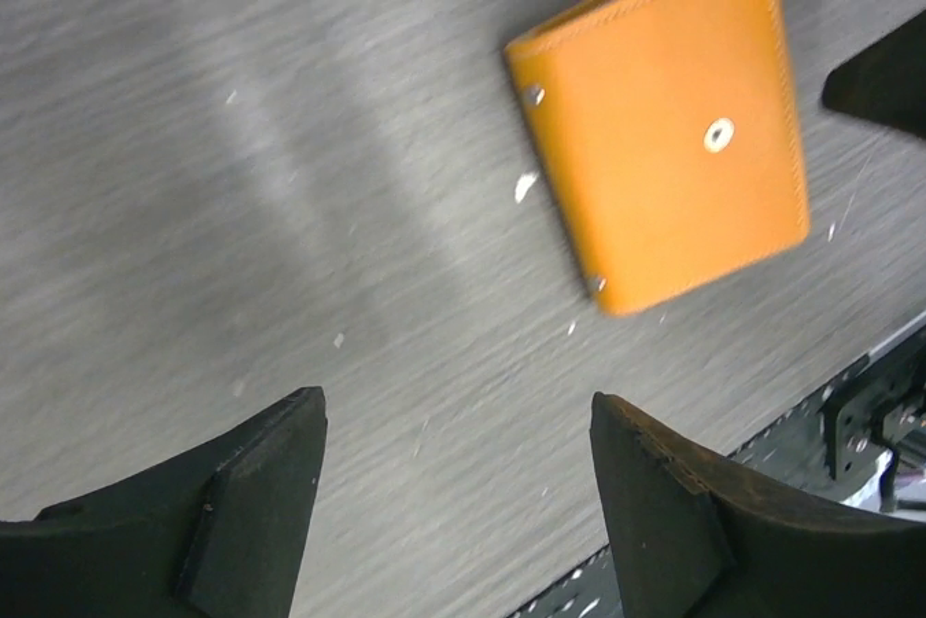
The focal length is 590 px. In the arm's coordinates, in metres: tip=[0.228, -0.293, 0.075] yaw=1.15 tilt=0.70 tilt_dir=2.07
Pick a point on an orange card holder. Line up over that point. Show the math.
Orange card holder: pixel (653, 78)
Going straight down, the gripper lands at: (373, 331)
Gap right in the picture ≈ 0.085 m
Gap up in the picture ≈ 0.081 m
Picture right, in the arm's axes = (cos(yaw), sin(yaw)) = (cos(1.15), sin(1.15)) = (0.408, 0.913)
Picture up, in the arm's axes = (-sin(yaw), cos(yaw)) = (-0.913, 0.408)
Move = gap right * picture right + gap up * picture up = 0.085 * (0.408, 0.913) + 0.081 * (-0.913, 0.408) = (-0.039, 0.111) m
Goal = tip + move = (0.228, -0.293) + (-0.039, 0.111) = (0.189, -0.182) m
Length of the move = sqrt((-0.039)^2 + 0.111^2) = 0.118 m
Already lined up (within 0.02 m)? 0.118 >= 0.02, so no
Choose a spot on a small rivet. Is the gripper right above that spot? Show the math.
Small rivet: pixel (719, 133)
Going straight down, the gripper lands at: (373, 331)
Gap right in the picture ≈ 0.112 m
Gap up in the picture ≈ 0.064 m
Picture right, in the arm's axes = (cos(yaw), sin(yaw)) = (cos(1.15), sin(1.15)) = (0.408, 0.913)
Picture up, in the arm's axes = (-sin(yaw), cos(yaw)) = (-0.913, 0.408)
Move = gap right * picture right + gap up * picture up = 0.112 * (0.408, 0.913) + 0.064 * (-0.913, 0.408) = (-0.013, 0.128) m
Goal = tip + move = (0.228, -0.293) + (-0.013, 0.128) = (0.215, -0.165) m
Length of the move = sqrt((-0.013)^2 + 0.128^2) = 0.129 m
Lined up (within 0.02 m)? 0.129 >= 0.02, so no
